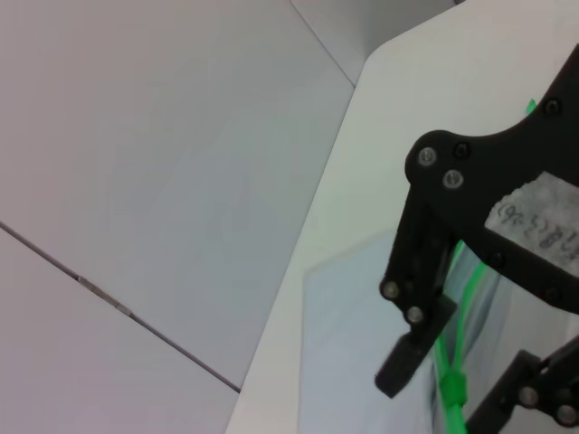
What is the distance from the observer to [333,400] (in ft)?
1.280

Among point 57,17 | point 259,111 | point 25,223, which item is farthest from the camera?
point 259,111

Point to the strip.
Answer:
(453, 389)

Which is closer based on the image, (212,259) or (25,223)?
(25,223)

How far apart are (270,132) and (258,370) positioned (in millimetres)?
236

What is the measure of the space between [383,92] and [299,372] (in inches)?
14.09

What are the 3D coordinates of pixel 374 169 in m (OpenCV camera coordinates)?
(0.091, -0.050, 0.547)

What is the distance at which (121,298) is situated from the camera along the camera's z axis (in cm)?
40.0

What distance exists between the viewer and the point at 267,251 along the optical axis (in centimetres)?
51.8

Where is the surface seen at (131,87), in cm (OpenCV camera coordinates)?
(-12.1, -10.6, 44.3)

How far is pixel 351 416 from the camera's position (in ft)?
1.214

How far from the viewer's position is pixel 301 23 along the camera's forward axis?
25.44 inches

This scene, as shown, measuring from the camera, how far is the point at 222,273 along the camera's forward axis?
473 millimetres

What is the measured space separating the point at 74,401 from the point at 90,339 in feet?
0.133

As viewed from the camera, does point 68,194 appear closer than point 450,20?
Yes

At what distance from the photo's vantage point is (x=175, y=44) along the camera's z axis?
48.6 centimetres

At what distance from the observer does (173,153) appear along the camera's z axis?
460 millimetres

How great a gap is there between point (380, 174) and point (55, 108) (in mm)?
293
